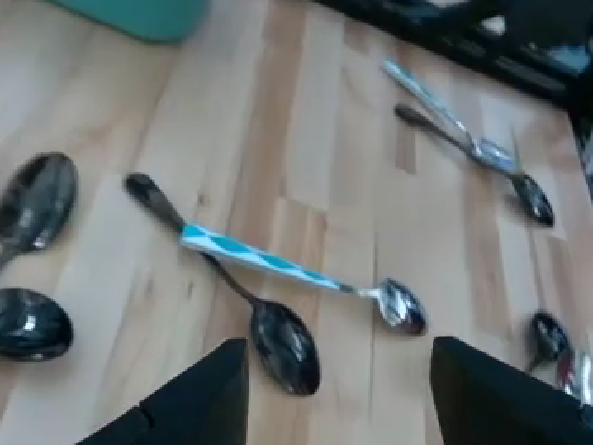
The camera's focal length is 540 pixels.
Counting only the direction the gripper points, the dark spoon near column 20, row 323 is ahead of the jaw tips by 16.3 cm.
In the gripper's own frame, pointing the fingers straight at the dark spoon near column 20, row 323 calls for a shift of 15.7 cm left and 7.0 cm down.
